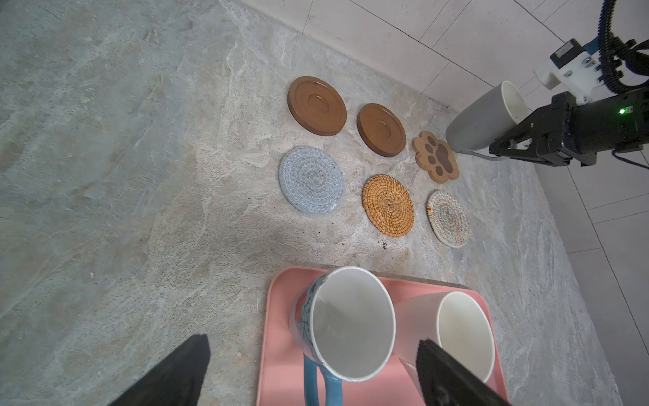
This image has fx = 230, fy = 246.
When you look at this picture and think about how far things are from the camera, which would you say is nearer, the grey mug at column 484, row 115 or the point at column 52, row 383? The point at column 52, row 383.
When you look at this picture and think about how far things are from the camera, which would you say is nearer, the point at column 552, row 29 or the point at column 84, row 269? The point at column 84, row 269.
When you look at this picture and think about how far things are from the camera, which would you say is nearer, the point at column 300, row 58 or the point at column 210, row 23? The point at column 210, row 23.
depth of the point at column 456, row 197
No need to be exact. Looks like 19 inches.
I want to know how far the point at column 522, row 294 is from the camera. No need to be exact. Roughly 18 inches.
